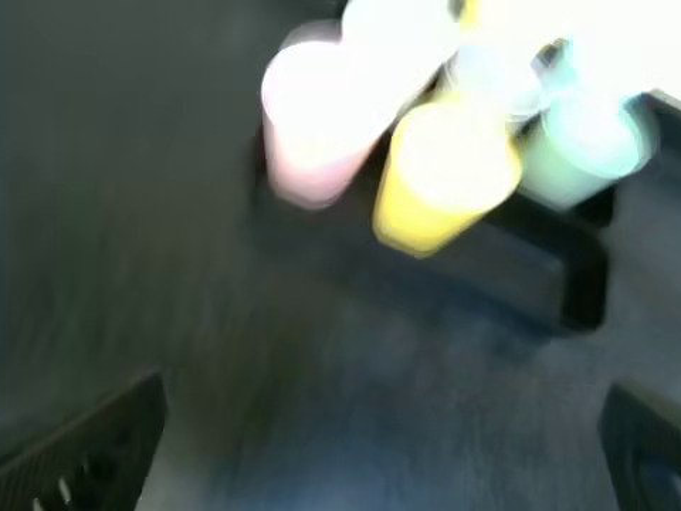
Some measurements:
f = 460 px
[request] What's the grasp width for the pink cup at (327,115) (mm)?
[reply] approximately 75 mm
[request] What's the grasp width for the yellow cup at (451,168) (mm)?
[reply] approximately 73 mm
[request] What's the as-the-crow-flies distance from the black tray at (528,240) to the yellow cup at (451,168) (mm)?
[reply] approximately 122 mm
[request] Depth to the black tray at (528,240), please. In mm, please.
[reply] approximately 371 mm
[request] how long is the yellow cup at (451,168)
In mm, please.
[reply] approximately 109 mm
